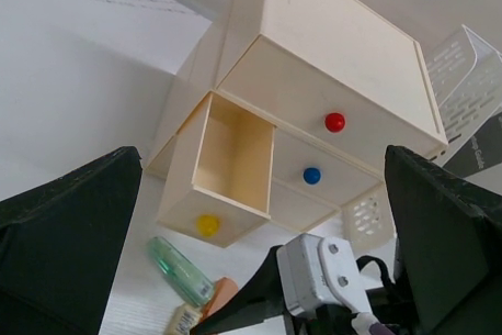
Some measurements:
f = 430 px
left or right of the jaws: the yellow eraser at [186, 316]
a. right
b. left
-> b. left
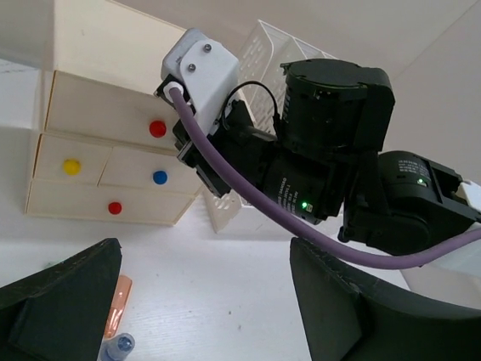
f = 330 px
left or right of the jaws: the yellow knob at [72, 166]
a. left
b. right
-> a. left
